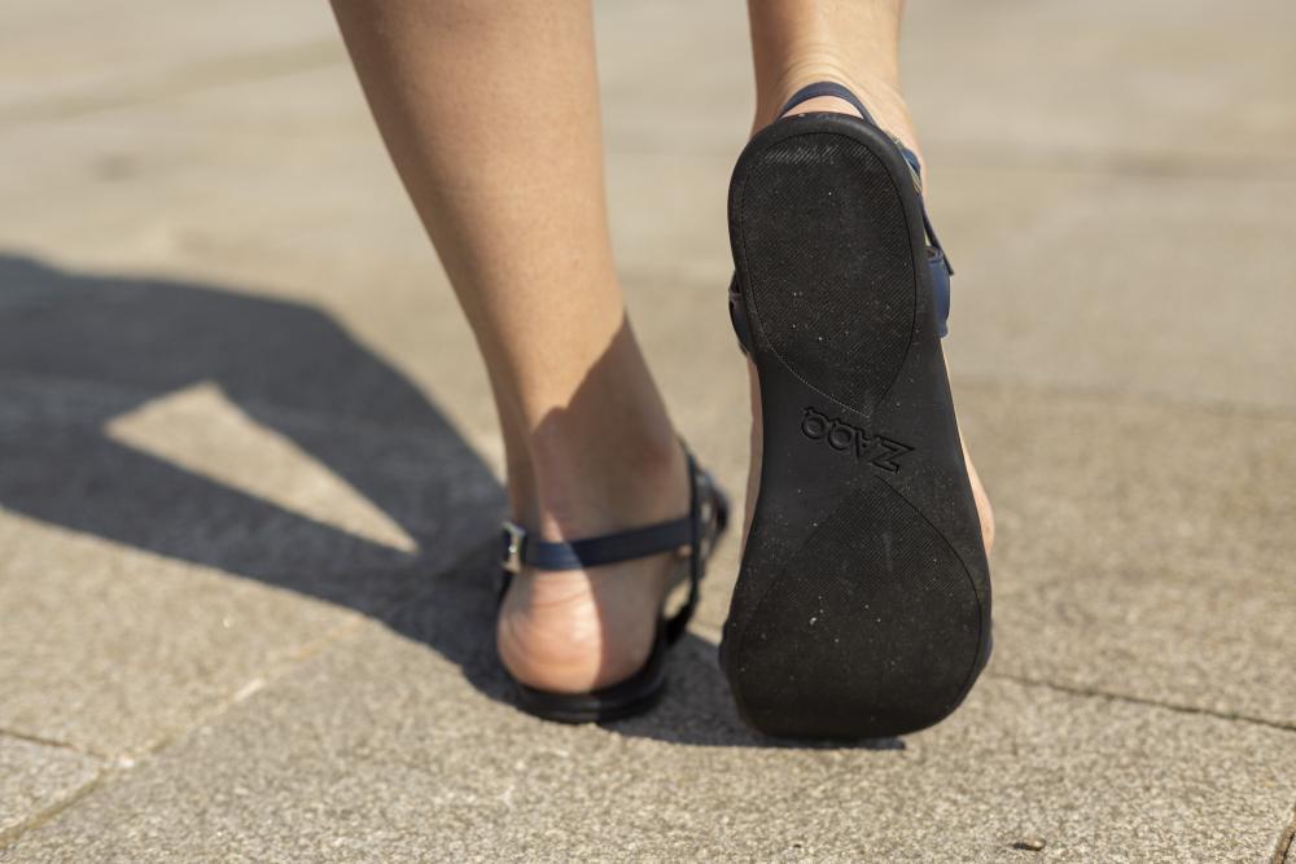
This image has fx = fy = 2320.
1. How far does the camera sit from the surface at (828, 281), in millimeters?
Around 808mm
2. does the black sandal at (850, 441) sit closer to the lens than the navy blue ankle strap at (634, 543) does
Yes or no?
Yes
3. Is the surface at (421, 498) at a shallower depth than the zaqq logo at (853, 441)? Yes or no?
No
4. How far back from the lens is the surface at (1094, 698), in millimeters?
Around 944mm
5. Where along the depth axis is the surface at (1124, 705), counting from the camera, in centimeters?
Around 93.7cm
